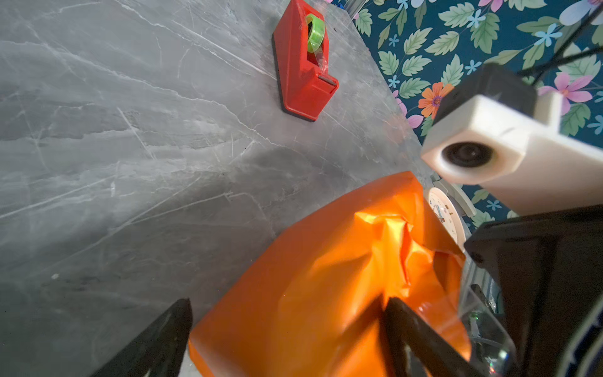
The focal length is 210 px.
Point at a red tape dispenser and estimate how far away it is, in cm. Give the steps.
Pixel: (300, 38)
Edges: (275, 64), (328, 56)
Span in the image = √((328 - 275)² + (64 - 56)²) = 54 px
Real span ≈ 7.9 cm
Distance from the camera = focal length × real span / span in the image = 210 × 7.9 / 54 = 30.7 cm
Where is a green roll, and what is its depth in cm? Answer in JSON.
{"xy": [315, 22], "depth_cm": 29.1}
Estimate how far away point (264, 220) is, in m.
0.226
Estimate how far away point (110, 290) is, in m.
0.142
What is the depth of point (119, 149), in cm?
17.5
